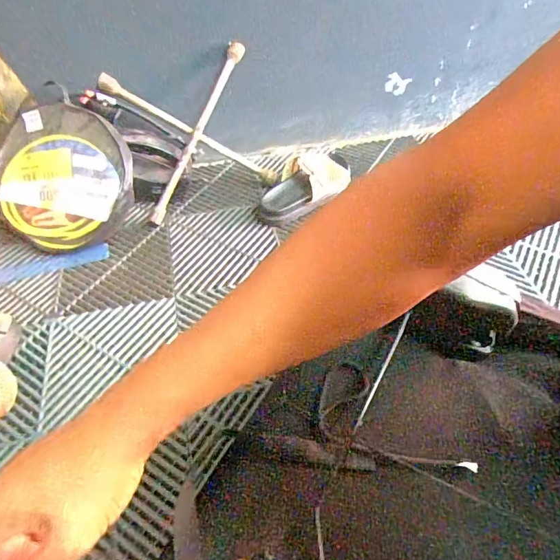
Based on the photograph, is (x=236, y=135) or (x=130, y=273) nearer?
(x=130, y=273)

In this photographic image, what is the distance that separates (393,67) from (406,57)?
0.101 ft

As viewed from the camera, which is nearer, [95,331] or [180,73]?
[95,331]

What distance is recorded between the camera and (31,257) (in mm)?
805

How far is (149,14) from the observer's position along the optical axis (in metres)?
0.737

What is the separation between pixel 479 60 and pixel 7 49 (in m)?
0.970

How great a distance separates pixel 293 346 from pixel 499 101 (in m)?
0.188

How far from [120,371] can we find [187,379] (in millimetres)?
413

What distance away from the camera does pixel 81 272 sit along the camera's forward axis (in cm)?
76.2

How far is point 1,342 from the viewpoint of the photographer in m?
0.604

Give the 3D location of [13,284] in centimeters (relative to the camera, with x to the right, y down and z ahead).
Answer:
(-47.1, 0.8, 75.8)

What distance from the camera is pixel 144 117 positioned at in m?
0.864

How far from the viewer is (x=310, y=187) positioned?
0.852 m

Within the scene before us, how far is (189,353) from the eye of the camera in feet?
0.926

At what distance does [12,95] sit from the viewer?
76.6cm

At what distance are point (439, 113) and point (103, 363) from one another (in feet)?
3.114

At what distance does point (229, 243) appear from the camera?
794mm

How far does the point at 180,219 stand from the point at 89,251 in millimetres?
179

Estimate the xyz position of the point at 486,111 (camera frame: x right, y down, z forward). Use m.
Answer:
(0.116, -0.095, 0.237)

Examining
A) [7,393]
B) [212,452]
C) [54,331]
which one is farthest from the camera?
[54,331]

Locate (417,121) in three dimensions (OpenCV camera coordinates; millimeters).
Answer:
(342, -395, 1055)

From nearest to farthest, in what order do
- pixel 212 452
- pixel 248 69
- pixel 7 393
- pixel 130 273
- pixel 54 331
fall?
1. pixel 212 452
2. pixel 7 393
3. pixel 54 331
4. pixel 130 273
5. pixel 248 69

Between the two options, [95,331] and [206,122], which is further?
[206,122]
